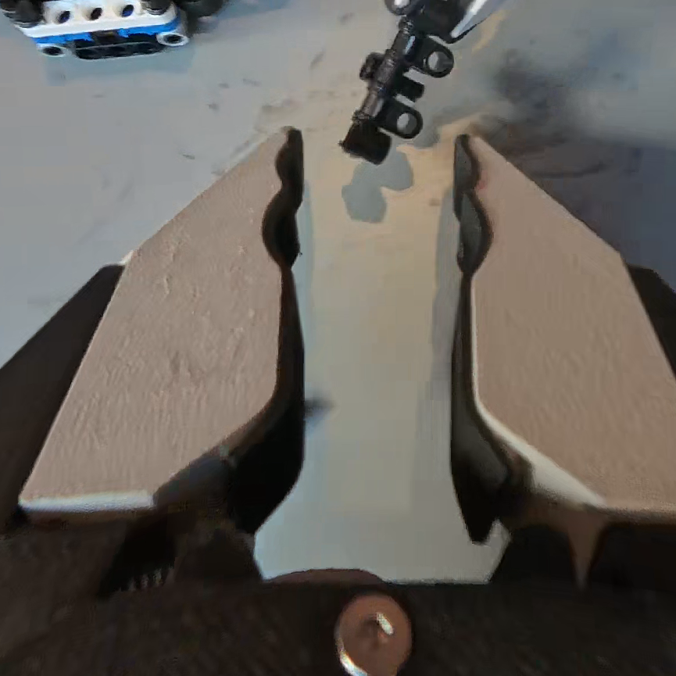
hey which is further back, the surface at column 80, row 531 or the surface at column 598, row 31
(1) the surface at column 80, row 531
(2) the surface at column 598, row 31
(2)
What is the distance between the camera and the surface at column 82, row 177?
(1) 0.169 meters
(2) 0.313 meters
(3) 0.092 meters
(1)
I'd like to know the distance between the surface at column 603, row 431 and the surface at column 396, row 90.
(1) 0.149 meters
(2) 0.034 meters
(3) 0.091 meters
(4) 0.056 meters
(3)
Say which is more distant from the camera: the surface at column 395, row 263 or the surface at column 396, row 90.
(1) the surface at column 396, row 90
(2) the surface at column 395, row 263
(2)
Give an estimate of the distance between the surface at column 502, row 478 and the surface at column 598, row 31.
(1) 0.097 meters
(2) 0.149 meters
(2)
